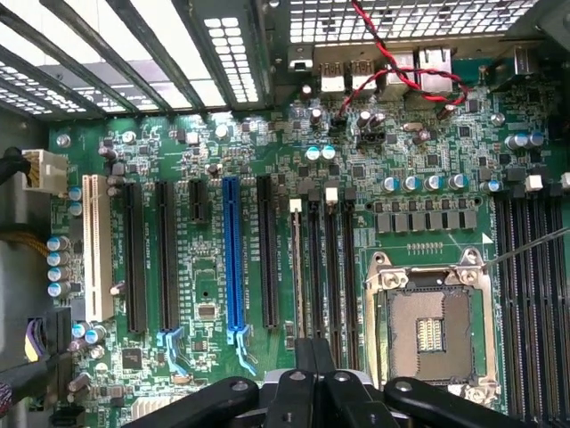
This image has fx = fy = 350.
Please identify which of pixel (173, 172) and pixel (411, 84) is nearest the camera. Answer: pixel (411, 84)
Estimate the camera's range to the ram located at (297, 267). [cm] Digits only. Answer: 21.2
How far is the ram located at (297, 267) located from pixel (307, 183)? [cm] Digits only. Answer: 5.1
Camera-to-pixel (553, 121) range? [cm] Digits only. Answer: 21.4
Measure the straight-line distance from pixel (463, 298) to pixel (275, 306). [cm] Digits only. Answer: 11.4
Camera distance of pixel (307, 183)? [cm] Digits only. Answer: 21.1
